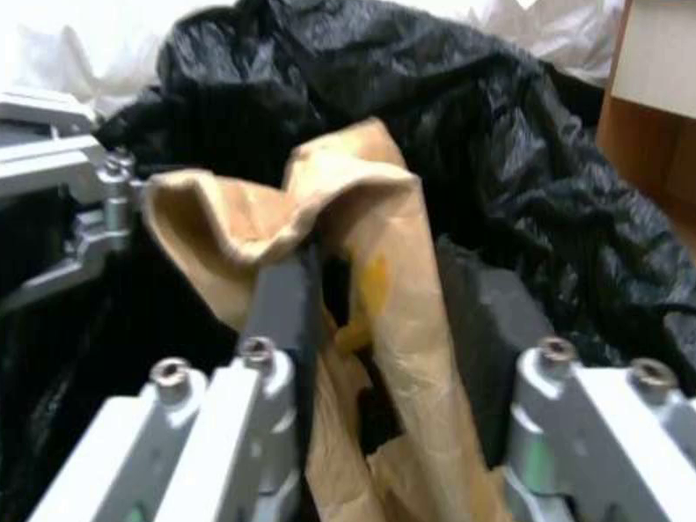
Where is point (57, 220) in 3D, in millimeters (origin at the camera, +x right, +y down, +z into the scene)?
(-107, -11, 156)

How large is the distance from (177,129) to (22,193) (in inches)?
2.47

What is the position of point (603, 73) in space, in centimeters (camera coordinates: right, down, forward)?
(55.5, -30.6, 93.5)

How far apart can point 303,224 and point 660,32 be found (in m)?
0.923

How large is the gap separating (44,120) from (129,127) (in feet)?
0.113

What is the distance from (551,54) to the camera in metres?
0.867

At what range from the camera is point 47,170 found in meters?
0.142

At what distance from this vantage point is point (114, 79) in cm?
51.3

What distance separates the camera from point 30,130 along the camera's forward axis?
0.175 m

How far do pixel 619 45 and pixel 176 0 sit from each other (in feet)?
2.669

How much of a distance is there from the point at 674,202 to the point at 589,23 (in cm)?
44.4

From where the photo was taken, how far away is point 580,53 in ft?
2.935

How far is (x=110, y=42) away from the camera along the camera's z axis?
0.494 meters

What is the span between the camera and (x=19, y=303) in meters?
0.148

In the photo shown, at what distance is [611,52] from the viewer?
0.909 meters

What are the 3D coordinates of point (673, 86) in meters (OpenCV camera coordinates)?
(0.587, -0.236, 0.776)

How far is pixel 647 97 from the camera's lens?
0.817 m

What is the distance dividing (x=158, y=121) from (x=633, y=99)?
0.936m
